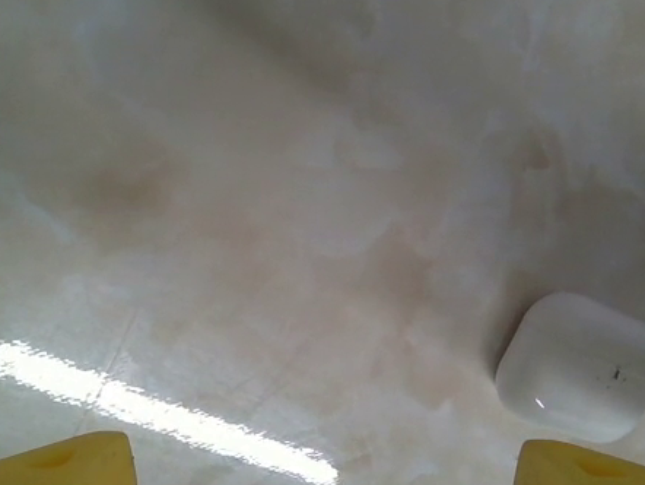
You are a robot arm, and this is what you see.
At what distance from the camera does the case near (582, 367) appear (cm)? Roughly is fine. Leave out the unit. 18
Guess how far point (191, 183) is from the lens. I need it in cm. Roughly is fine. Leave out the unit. 14
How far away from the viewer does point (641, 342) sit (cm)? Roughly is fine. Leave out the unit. 18
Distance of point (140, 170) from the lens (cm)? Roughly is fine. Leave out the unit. 14
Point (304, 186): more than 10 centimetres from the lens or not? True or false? True
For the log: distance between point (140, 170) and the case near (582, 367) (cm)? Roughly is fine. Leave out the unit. 14
